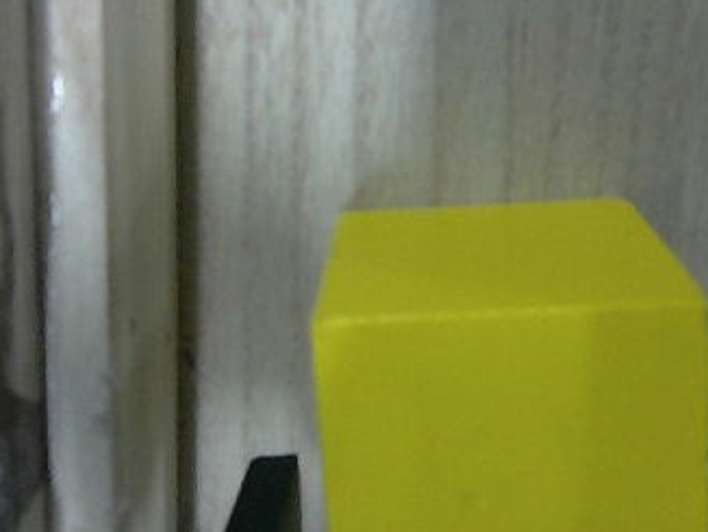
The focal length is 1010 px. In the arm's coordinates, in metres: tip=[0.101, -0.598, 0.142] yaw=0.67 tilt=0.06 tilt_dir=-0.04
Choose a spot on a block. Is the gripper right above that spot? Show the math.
Block: at (511, 422)
Going straight down, the gripper lands at: (496, 501)
Error right in the picture ≈ -0.002 m
Error up in the picture ≈ 0.028 m
Picture right, in the arm's axes = (cos(yaw), sin(yaw)) = (cos(0.67), sin(0.67)) = (0.784, 0.621)
Picture up, in the arm's axes = (-sin(yaw), cos(yaw)) = (-0.621, 0.784)
Move = error right × picture right + error up × picture up = -0.002 × (0.784, 0.621) + 0.028 × (-0.621, 0.784) = (-0.019, 0.021) m
New position = tip + move = (0.101, -0.598) + (-0.019, 0.021) = (0.082, -0.577) m
Distance to move = √((-0.019)² + 0.021²) = 0.028 m
Lined up (within 0.02 m)? 0.028 ≥ 0.02, so no
